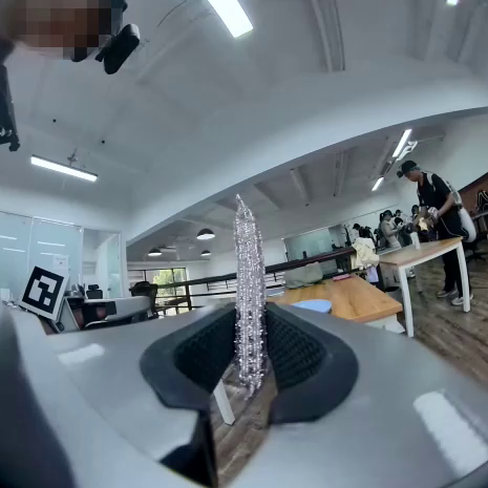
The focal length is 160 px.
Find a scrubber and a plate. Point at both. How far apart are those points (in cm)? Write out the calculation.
Scrubber: at (249, 293), depth ≈ 9.9 cm
Plate: at (312, 304), depth ≈ 71.9 cm
Offset in the image plane ≈ 47.1 cm
Depth offset = 71.9 - 9.9 = 62.0 cm
Total distance = √(offset in the image plane² + depth offset²) = √(47.1² + 62.0²) = 77.9 cm
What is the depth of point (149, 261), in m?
5.634
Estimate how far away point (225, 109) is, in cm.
237.2
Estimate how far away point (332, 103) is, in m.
1.673
